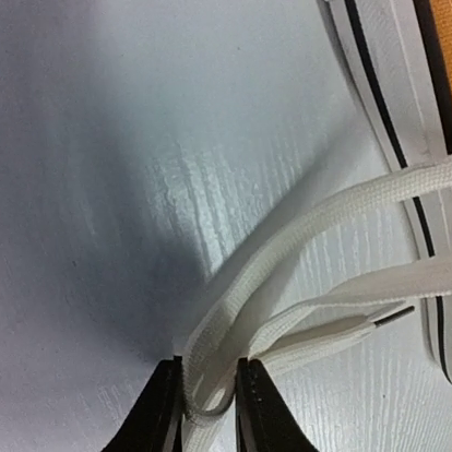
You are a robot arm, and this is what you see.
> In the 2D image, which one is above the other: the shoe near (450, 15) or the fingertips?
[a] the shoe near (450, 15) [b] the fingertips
[a]
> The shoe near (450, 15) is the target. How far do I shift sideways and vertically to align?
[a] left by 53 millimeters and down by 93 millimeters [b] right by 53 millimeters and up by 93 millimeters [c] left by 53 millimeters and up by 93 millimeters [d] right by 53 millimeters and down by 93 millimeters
[b]
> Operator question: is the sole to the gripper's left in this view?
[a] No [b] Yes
[a]
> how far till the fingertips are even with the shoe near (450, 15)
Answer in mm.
14 millimeters
